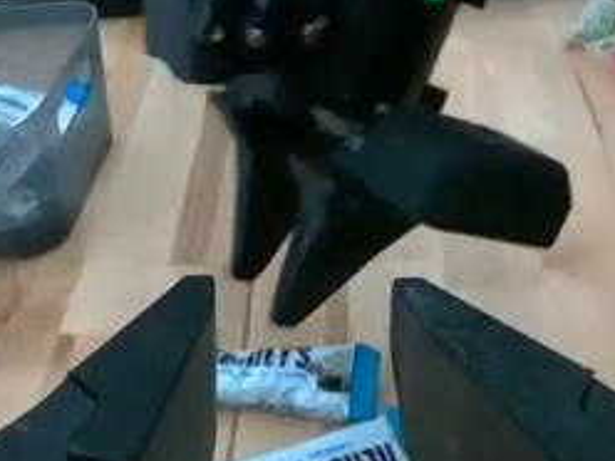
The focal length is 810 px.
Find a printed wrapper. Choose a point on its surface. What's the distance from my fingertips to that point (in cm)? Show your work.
Where the fingertips would meet: pixel (307, 311), depth ≈ 11.0 cm
Printed wrapper: pixel (306, 382), depth ≈ 31.1 cm
Forward = object depth - fingertip depth = 31.1 - 11.0 = 20.1 cm
Right of the fingertips ≈ 1.8 cm
Down from the fingertips ≈ 6.3 cm
Straight-line distance = √(forward² + right² + down²) = √(20.1² + 1.8² + 6.3²) = 21.1 cm
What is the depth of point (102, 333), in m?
0.364
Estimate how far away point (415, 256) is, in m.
0.377
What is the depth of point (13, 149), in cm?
38.1
